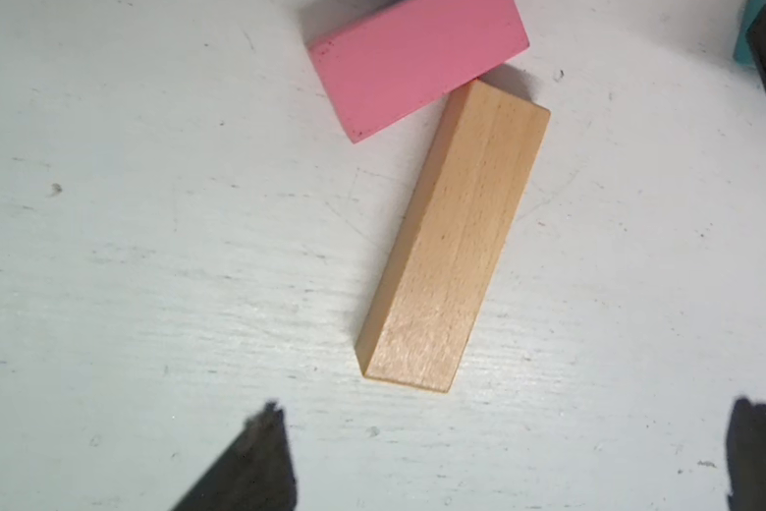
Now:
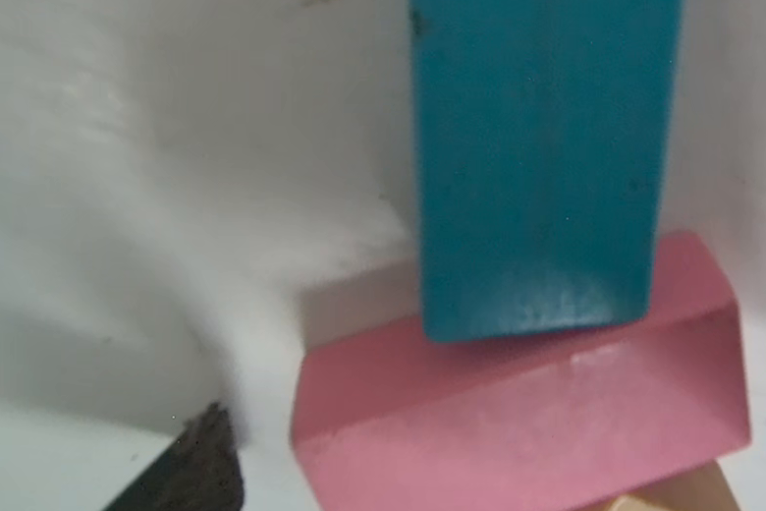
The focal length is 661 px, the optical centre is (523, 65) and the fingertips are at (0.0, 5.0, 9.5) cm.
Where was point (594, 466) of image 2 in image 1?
[458, 60]
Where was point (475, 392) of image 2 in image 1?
[392, 15]
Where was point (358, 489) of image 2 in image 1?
[344, 79]
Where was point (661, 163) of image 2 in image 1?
out of view
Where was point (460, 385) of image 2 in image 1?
[384, 13]
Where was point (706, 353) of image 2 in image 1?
out of view
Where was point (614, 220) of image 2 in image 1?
out of view
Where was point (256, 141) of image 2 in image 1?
out of view
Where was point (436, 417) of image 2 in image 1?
[376, 29]
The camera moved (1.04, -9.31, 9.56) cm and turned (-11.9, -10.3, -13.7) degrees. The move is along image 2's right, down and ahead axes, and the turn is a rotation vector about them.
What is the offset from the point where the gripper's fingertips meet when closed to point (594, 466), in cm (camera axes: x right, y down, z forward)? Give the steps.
Match in image 1: (458, 60)
Lens distortion: small
Corrected for the turn = (458, 60) rotated by (11.9, 10.3, 13.7) degrees = (596, -80)
Disparity in y = -80 − 466 = -546 px
Pixels from centre = -80 − 65 = -145 px
Depth = (focal length × move down − pixels from centre × move ahead) / disparity = (661 × (-9.31) − (-145) × 9.56) / (-546) = (-6153.91 − (-1386.2)) / (-546) = -4767.71 / (-546) = 8.7 cm
Right of the camera ≈ 0.9 cm
Down from the camera ≈ 5.0 cm
From the fingertips = (right, down, depth) − fingertips = (0.9, 5.0, 8.7) − (0.0, 5.0, 9.5) = (0.9, 0.0, -0.8) cm
Would closing now pinch that exact spot? yes
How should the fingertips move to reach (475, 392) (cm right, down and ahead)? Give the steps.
Match in image 1: (392, 15)
Lens distortion: small
Corrected for the turn = (392, 15) rotated by (11.9, 10.3, 13.7) degrees = (541, -141)
Disparity in y = -141 − 392 = -533 px
Pixels from centre = -141 − 65 = -206 px
Depth = (focal length × move down − pixels from centre × move ahead) / disparity = (661 × (-9.31) − (-206) × 9.56) / (-533) = (-6153.91 − (-1969.36)) / (-533) = -4184.55 / (-533) = 7.9 cm
Right of the camera ≈ -0.6 cm
Down from the camera ≈ 3.6 cm
From the fingertips = (right, down, depth) − fingertips = (-0.6, 3.6, 7.9) − (0.0, 5.0, 9.5) = (-0.6, -1.4, -1.6) cm
Would closing now pinch that exact spot? no
